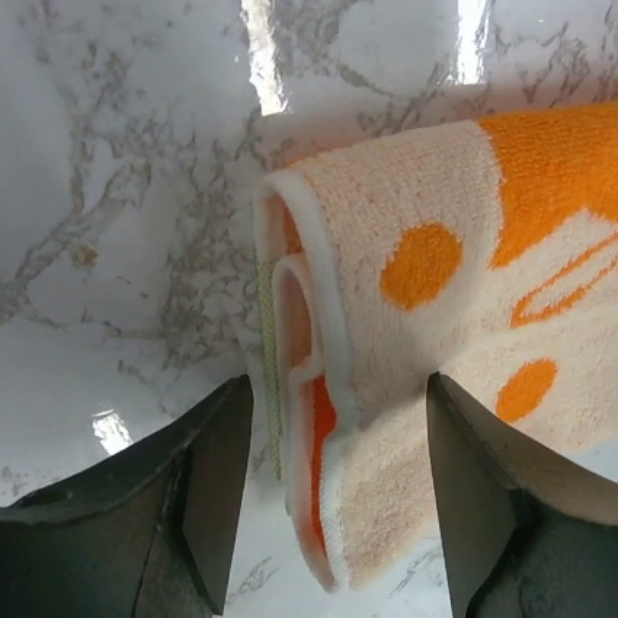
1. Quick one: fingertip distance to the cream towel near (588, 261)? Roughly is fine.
0.07 m
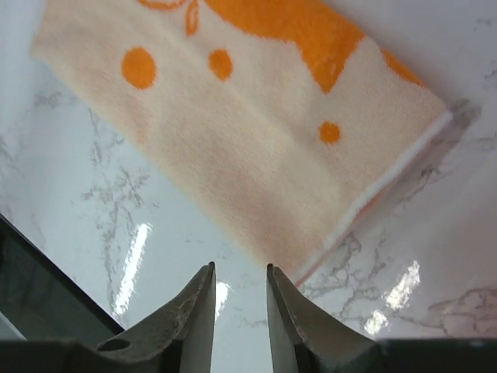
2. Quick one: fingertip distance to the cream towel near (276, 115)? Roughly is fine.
0.09 m
